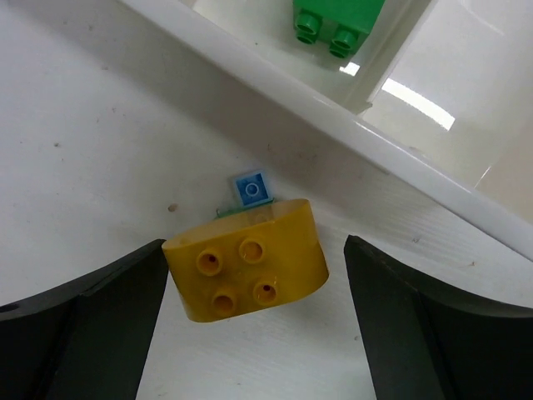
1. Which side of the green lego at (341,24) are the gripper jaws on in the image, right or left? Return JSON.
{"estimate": "left"}
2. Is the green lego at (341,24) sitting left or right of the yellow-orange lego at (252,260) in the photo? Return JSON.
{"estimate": "right"}
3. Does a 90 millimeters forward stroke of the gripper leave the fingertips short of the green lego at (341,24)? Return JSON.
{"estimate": false}
